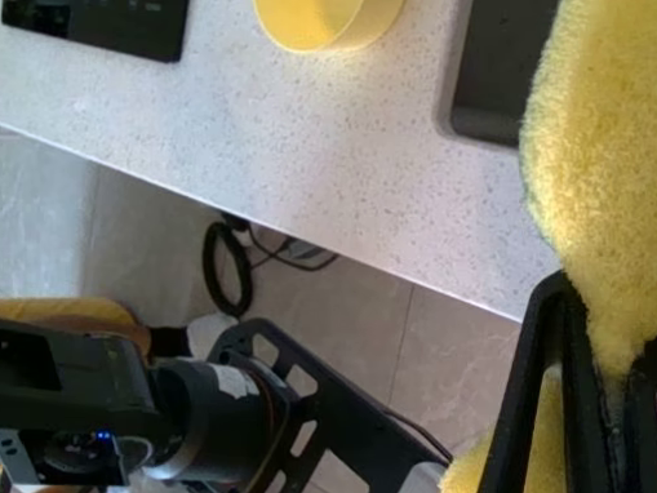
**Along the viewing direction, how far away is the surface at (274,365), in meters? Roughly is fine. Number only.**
0.68

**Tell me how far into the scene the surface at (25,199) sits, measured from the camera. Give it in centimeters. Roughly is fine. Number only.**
291

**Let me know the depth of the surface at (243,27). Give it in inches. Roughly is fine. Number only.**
28

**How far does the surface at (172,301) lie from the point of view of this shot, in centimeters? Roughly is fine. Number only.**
228

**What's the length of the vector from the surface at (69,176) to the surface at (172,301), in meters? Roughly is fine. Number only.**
0.66

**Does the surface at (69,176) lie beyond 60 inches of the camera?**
Yep.

